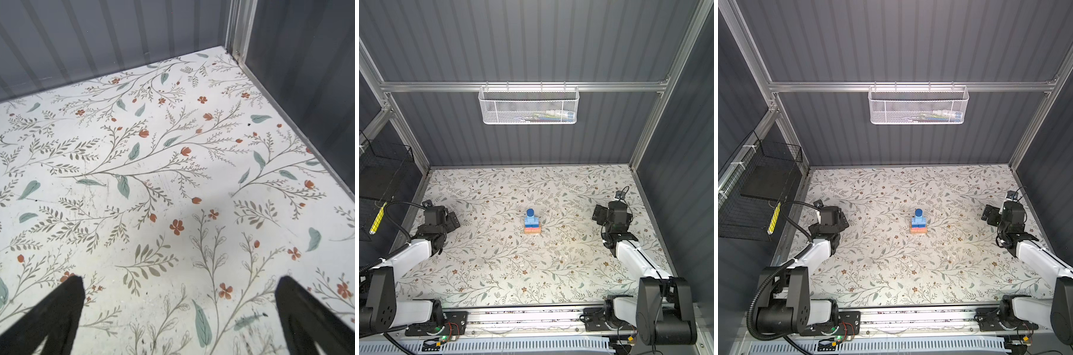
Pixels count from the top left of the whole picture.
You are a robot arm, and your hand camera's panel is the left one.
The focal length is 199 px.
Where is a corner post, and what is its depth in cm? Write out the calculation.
Pixel: (240, 27)
Opposite edges: (226, 27), (251, 32)
Size in the image = √((251 - 226)² + (32 - 27)²) = 25 px
Real size ≈ 5.2 cm
Depth = focal length × real size / size in the image = 199 × 5.2 / 25 = 41.4 cm
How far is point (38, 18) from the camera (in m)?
0.329
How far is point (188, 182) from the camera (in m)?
0.265
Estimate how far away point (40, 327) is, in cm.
6.5
